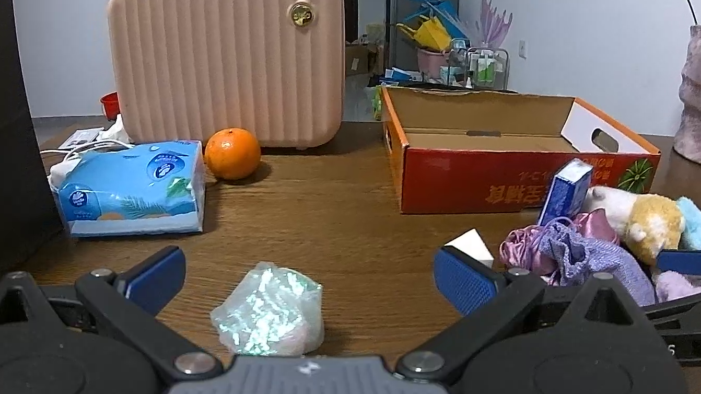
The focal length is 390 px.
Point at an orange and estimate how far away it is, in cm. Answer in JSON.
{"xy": [233, 151], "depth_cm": 42.5}
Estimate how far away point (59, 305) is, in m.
0.080
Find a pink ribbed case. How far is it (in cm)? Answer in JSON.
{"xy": [209, 49], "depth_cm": 45.2}
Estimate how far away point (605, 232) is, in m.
0.242
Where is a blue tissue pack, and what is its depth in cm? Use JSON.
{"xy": [151, 186], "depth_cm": 32.8}
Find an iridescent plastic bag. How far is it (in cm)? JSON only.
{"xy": [270, 314], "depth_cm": 19.5}
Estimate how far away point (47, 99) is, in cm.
281.5
